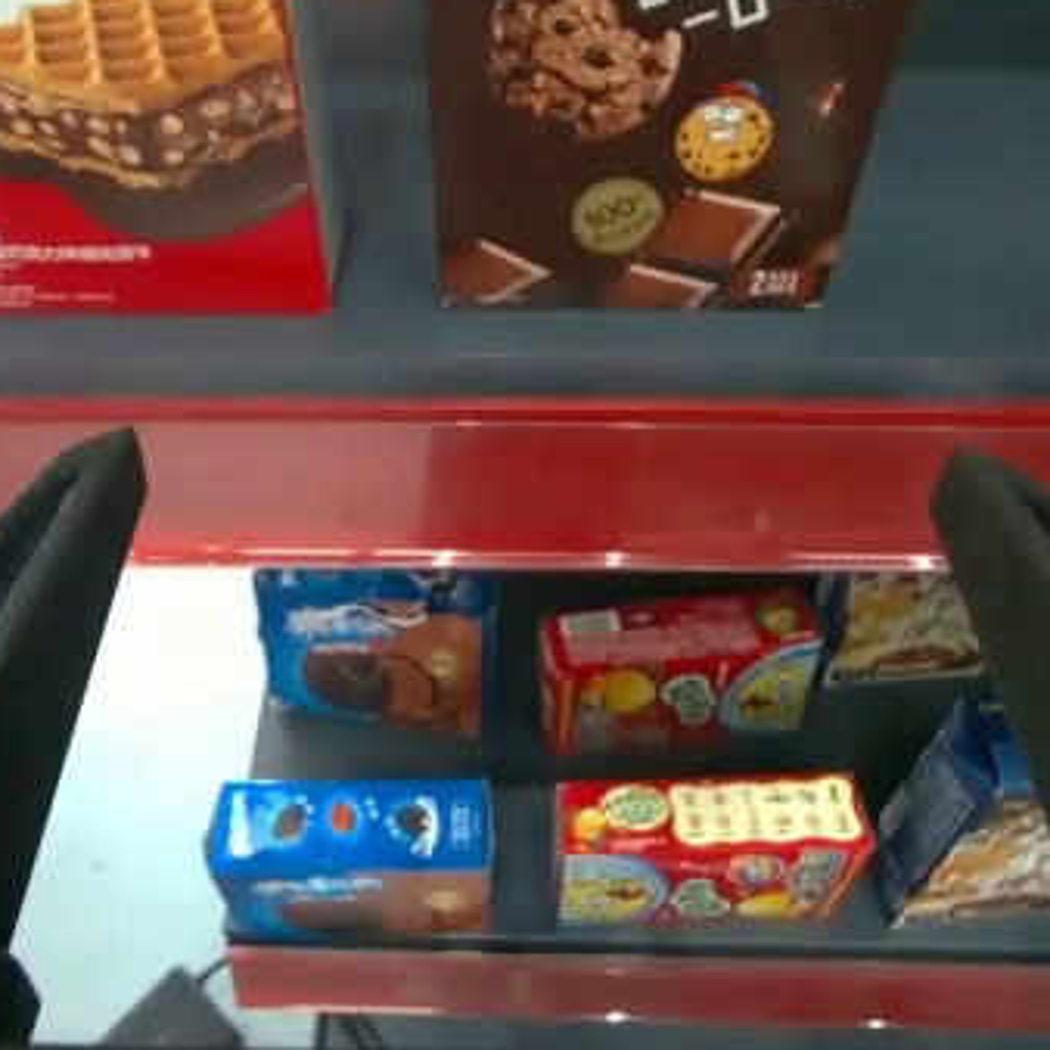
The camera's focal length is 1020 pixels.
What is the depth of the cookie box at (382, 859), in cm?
48.5
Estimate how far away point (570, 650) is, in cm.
55.0
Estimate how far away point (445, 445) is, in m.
0.232
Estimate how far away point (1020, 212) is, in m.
0.262
